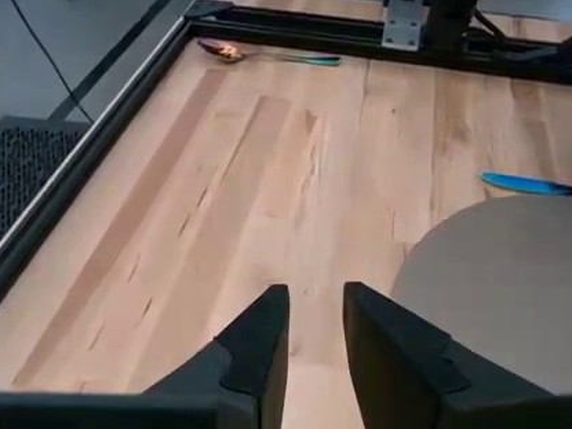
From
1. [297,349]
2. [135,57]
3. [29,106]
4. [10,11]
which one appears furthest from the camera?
[10,11]

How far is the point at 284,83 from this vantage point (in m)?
0.61

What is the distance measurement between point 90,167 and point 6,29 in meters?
2.44

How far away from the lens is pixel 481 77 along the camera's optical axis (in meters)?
0.62

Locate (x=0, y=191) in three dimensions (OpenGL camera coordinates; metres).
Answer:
(-0.499, 0.041, -0.766)

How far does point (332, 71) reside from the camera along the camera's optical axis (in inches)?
24.61

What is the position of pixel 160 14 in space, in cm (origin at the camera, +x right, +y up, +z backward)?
(-69.4, 110.1, -247.3)

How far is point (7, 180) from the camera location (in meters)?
0.78

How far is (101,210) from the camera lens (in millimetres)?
454

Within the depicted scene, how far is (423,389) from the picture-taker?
0.07 m

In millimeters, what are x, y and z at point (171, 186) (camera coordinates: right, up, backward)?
(-123, 29, -477)

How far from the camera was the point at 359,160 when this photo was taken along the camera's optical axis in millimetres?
507

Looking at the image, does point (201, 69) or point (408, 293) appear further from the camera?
point (201, 69)

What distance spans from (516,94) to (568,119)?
0.07 meters

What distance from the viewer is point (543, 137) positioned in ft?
1.77

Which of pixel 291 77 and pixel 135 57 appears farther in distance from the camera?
pixel 135 57

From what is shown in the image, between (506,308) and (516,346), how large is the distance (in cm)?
3.6

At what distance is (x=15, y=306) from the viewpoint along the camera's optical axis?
0.38 metres

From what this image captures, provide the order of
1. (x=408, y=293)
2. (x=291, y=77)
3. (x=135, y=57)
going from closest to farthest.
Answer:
(x=408, y=293), (x=291, y=77), (x=135, y=57)

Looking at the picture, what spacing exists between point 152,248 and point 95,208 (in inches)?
3.34

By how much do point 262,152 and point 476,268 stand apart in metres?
0.26

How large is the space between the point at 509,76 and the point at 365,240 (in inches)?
14.42

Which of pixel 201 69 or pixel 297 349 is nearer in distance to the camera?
pixel 297 349
